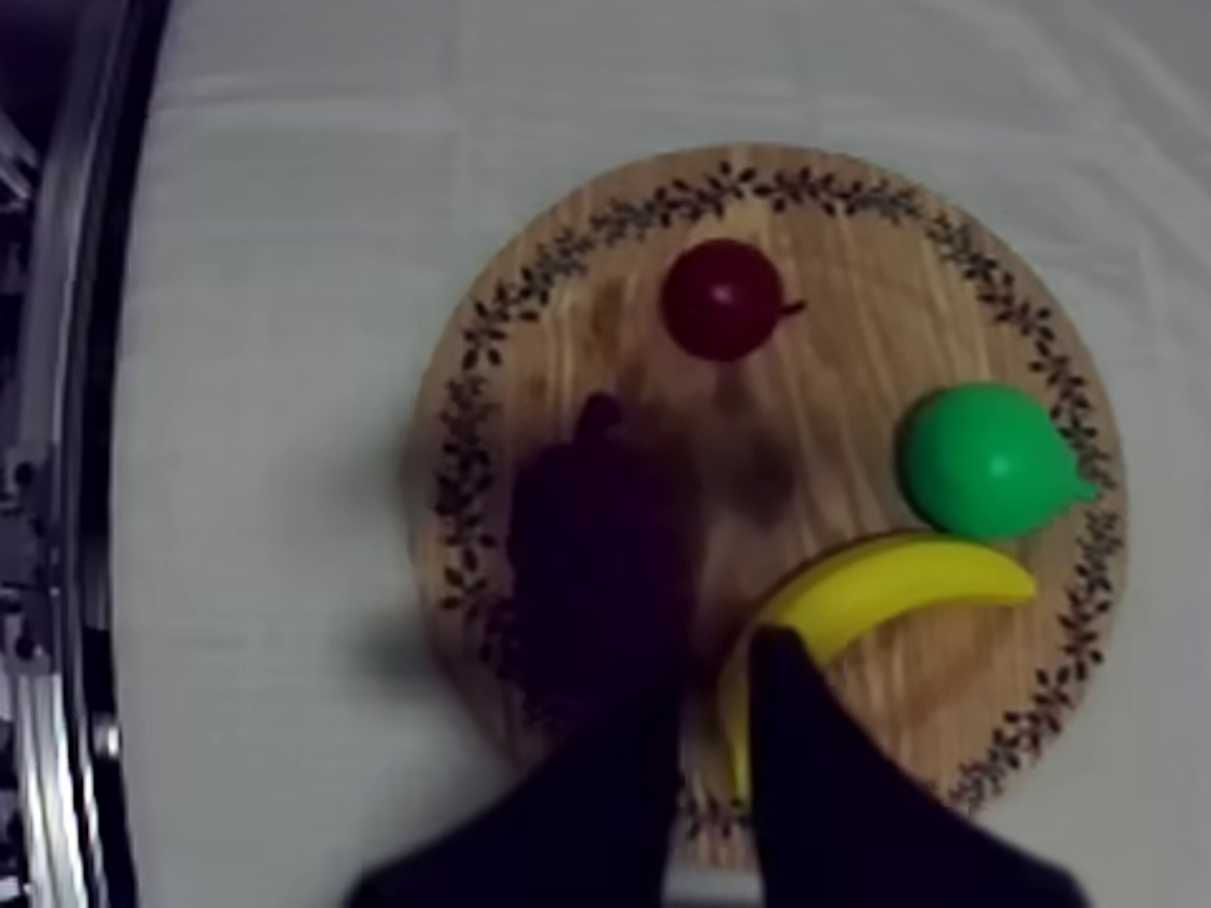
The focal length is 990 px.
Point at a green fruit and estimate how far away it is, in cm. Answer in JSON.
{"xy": [987, 466], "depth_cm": 36.1}
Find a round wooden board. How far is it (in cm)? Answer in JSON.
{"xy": [934, 314], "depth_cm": 42.5}
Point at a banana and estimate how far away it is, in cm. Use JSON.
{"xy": [906, 572], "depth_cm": 36.2}
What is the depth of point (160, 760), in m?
0.319
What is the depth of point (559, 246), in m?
0.391
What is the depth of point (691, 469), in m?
0.390
